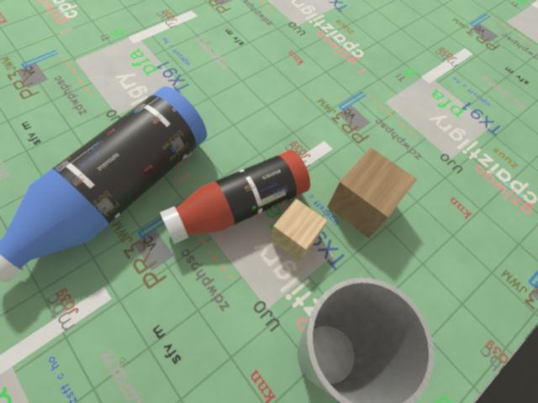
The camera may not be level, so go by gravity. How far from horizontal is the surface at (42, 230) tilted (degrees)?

44

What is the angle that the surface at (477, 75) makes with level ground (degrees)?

0

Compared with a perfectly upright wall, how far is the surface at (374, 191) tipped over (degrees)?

90

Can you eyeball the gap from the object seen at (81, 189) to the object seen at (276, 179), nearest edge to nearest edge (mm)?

26

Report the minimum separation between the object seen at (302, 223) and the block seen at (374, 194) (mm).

29

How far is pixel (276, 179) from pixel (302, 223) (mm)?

46

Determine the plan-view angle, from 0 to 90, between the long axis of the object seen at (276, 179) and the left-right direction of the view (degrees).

29

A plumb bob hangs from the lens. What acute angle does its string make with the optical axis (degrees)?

27

